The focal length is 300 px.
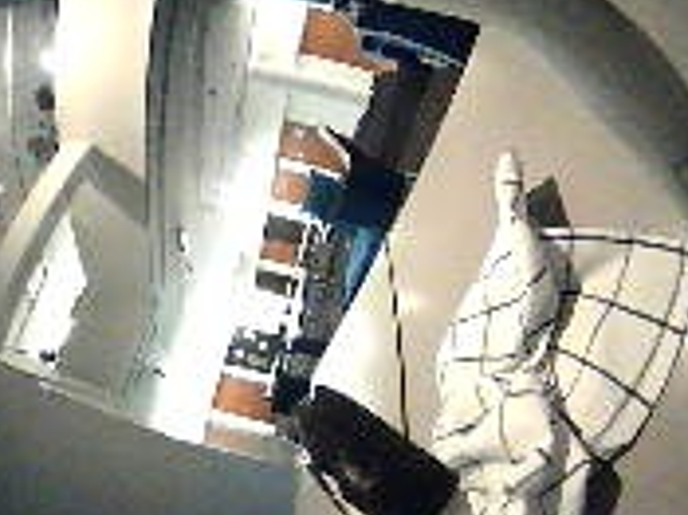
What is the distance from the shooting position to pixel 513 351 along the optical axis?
0.268 metres

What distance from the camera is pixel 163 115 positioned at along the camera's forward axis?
2.938m

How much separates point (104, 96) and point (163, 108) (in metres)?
0.701

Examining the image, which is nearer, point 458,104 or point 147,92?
point 458,104

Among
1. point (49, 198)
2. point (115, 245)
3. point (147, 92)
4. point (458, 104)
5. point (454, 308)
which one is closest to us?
point (454, 308)

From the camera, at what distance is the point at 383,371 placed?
64.7 centimetres

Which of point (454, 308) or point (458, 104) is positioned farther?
point (458, 104)

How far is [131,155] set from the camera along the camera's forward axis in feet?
9.114

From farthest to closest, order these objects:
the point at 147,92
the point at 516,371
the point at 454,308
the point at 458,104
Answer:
the point at 147,92, the point at 458,104, the point at 454,308, the point at 516,371

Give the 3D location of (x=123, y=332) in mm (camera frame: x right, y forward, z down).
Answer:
(-2784, 3029, 878)

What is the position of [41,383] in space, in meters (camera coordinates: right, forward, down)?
(-2.405, 1.442, 0.924)

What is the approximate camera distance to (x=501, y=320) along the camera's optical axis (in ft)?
0.980

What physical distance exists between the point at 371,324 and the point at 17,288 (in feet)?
10.187

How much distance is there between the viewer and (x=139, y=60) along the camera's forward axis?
2304 mm

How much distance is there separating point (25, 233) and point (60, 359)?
5.940 feet

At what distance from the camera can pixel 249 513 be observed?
1.578 m

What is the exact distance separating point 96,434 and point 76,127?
3387mm

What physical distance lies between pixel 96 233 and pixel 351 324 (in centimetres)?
391.7

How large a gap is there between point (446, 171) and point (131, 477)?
255.5cm

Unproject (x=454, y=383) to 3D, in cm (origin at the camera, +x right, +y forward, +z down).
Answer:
(12.8, 30.9, 13.5)

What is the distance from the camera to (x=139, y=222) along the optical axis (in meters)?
3.118

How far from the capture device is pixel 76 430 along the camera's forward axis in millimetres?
1386
